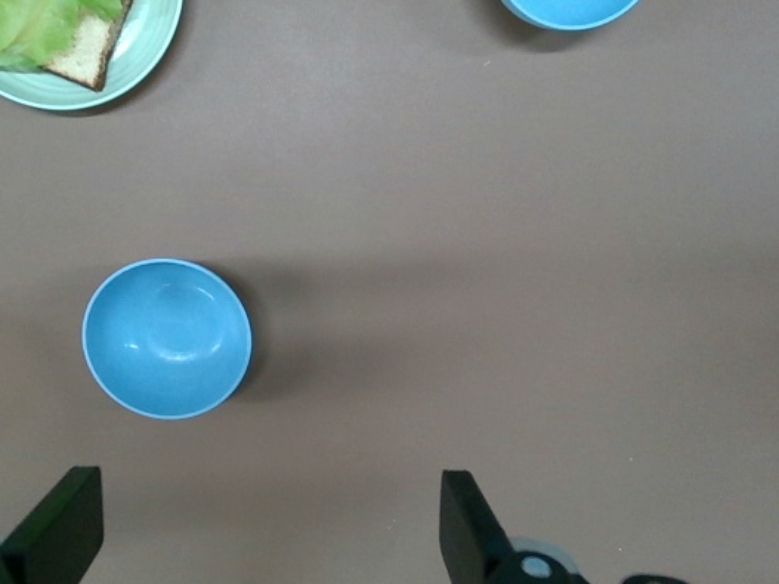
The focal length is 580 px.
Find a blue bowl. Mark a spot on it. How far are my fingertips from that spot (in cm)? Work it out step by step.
Where the fingertips would meet: pixel (274, 481), depth ≈ 16.4 cm
Blue bowl: pixel (166, 328), depth ≈ 49.8 cm
Forward = object depth − fingertip depth = 49.8 − 16.4 = 33.4 cm
Right of the fingertips ≈ -11.5 cm
Down from the fingertips ≈ -0.7 cm
Straight-line distance = √(forward² + right² + down²) = √(33.4² + (-11.5)² + (-0.7)²) = 35.3 cm
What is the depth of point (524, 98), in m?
0.480
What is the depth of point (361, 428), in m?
0.533
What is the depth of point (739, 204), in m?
0.500
